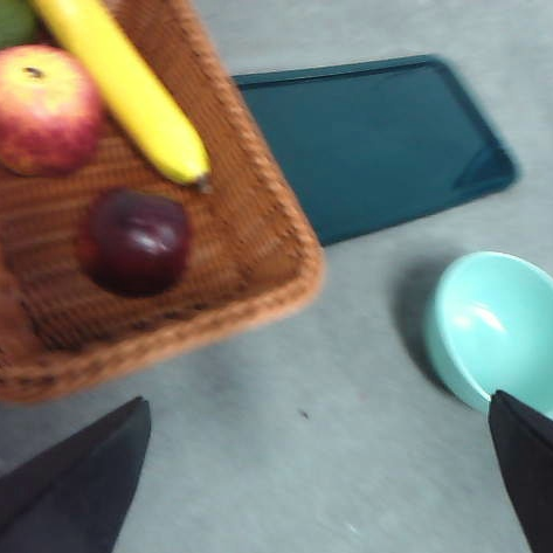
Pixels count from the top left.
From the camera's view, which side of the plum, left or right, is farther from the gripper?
left
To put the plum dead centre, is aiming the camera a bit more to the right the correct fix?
no
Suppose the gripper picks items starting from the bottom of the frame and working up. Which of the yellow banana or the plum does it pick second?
the yellow banana
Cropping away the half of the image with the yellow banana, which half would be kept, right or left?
right
